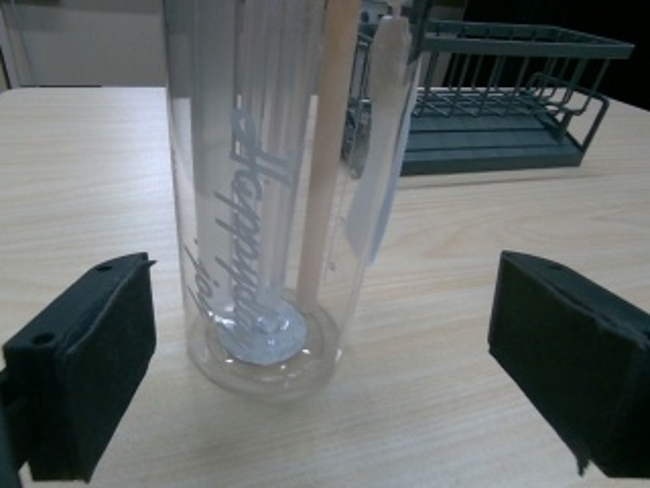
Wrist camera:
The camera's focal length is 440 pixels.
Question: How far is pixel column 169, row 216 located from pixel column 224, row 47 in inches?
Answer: 7.3 inches.

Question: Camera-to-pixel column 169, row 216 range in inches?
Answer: 10.6 inches.

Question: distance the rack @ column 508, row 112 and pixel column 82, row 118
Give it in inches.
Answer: 16.0 inches.

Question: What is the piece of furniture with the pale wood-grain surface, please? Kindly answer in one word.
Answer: Table

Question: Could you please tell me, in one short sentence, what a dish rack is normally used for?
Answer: It is used to hold washed dishes while they drain and dry.

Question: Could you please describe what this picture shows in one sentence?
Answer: A clear cylindrical container with grey lettering and some long items in it stands on a light wood-grain table between two black gripper fingers, with a dark wire rack behind it.

